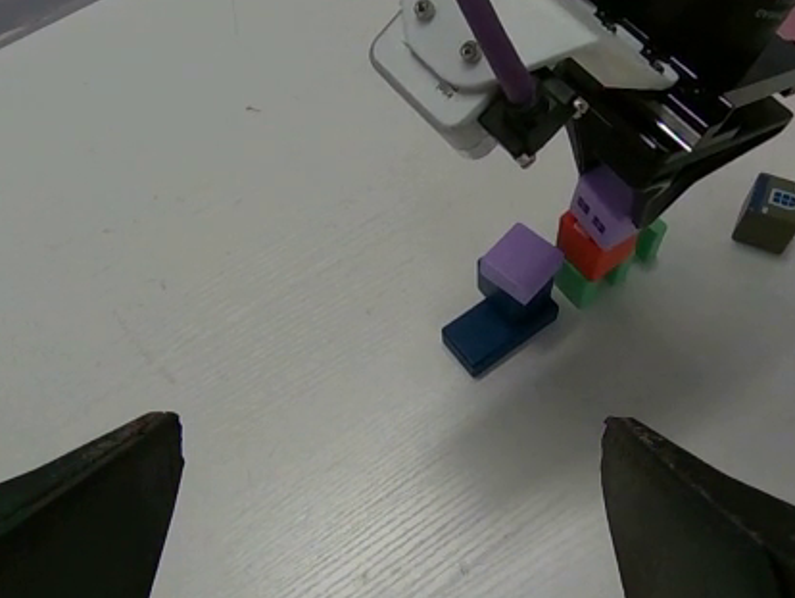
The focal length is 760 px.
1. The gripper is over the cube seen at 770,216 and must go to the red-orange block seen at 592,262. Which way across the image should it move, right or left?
Left
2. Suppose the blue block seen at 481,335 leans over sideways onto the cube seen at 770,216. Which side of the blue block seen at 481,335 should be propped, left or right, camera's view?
Right
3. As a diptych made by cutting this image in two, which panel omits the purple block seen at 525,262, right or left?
Left
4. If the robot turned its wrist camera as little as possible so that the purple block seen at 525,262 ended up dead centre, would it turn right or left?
Right
